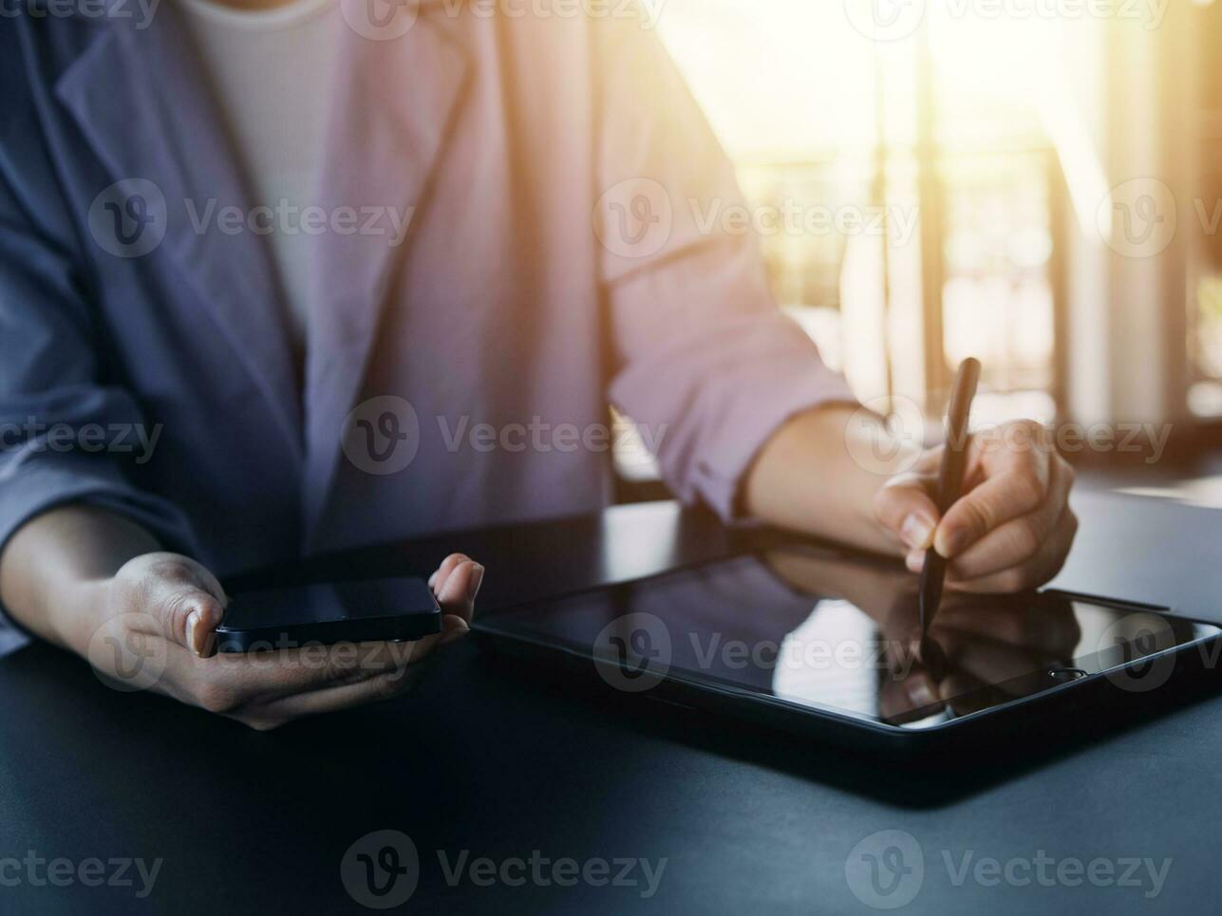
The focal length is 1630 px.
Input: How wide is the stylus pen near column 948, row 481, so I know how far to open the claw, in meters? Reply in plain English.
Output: The width across the stylus pen near column 948, row 481 works out to 0.009m.
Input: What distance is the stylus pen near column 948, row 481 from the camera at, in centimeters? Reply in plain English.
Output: The estimated depth of the stylus pen near column 948, row 481 from the camera is 70.3cm.
